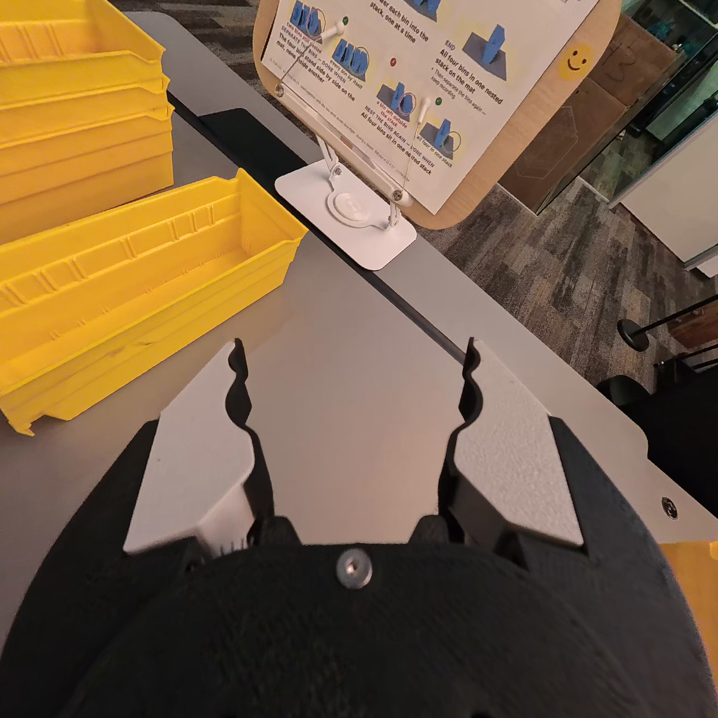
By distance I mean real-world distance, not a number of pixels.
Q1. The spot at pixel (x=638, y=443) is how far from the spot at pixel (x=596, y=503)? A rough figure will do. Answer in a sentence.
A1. The distance is about 65 cm.

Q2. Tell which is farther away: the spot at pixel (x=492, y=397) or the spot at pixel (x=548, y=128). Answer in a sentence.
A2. The spot at pixel (x=548, y=128) lies farther out.

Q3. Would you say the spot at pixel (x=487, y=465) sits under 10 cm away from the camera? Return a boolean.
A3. true

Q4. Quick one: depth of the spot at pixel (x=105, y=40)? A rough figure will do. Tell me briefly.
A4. 32 cm from the camera.

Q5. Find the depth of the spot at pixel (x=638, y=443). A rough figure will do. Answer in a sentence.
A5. The camera is 53 cm from the spot at pixel (x=638, y=443).

